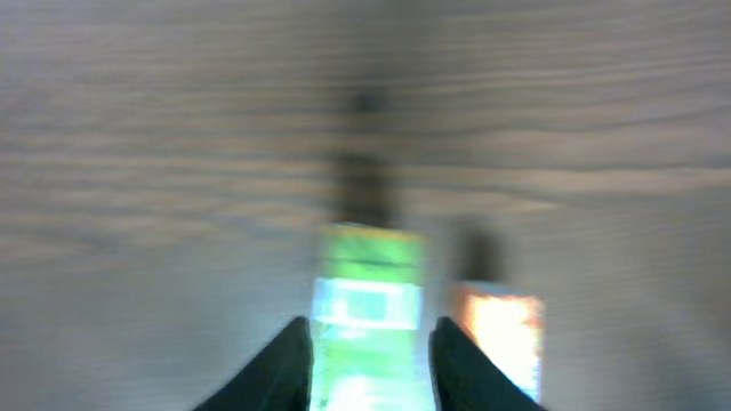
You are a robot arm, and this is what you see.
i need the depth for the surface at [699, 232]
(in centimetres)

23.4

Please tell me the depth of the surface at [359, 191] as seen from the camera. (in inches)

8.8

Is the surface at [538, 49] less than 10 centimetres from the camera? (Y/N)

N.

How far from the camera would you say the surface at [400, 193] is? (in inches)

8.8

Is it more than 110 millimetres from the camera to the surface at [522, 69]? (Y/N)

Y.

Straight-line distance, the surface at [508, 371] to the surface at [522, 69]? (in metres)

0.177

